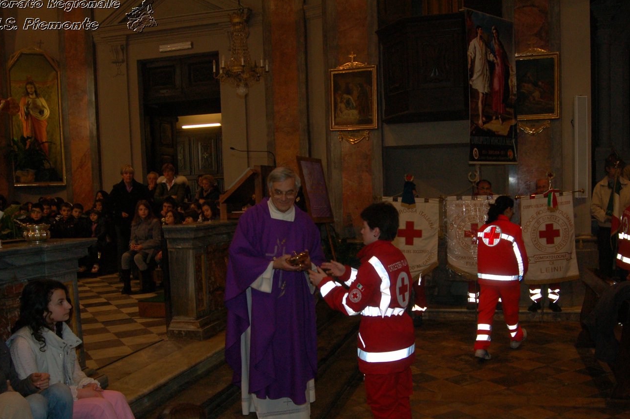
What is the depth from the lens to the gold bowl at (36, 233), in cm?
360.9
